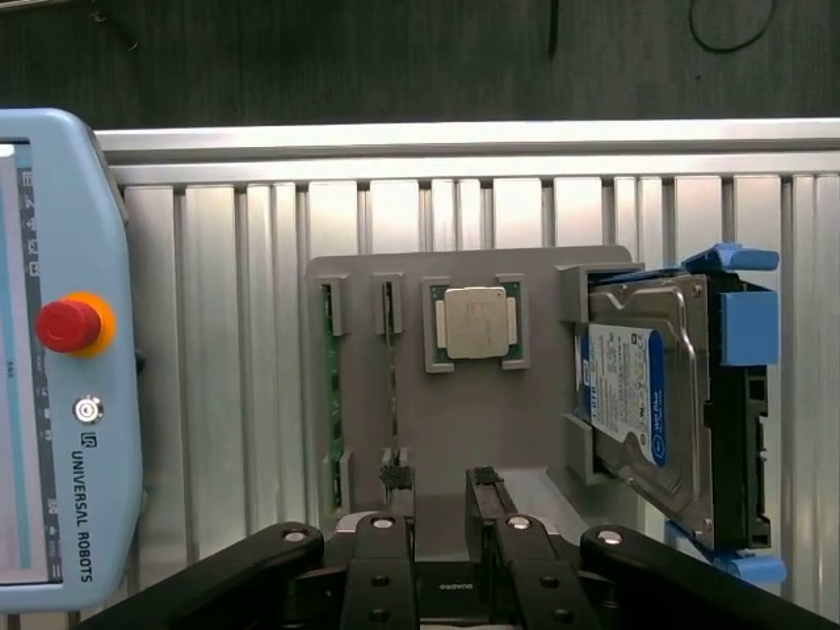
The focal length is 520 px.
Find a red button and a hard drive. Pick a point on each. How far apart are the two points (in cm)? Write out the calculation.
Red button: at (68, 324), depth ≈ 27.6 cm
Hard drive: at (672, 399), depth ≈ 20.7 cm
Gap in the image plane ≈ 29.3 cm
Depth gap = 27.6 - 20.7 = 6.9 cm
Distance = sqrt(gap in the image plane^2 + depth gap^2) = sqrt(29.3^2 + 6.9^2) = 30.1 cm
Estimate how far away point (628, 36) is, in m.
1.199
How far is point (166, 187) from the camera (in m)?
0.333
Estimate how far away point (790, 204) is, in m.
0.344
